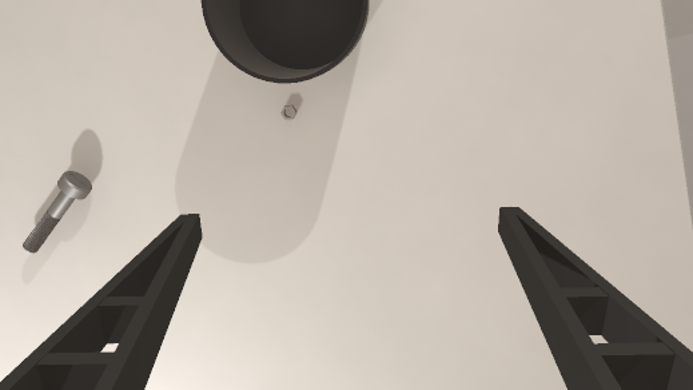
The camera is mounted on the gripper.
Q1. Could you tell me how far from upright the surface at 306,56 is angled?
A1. 90 degrees

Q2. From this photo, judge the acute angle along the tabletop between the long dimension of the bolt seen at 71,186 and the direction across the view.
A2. 51 degrees

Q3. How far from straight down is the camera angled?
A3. 15 degrees

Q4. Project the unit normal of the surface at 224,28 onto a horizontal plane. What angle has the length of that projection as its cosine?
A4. 2 degrees

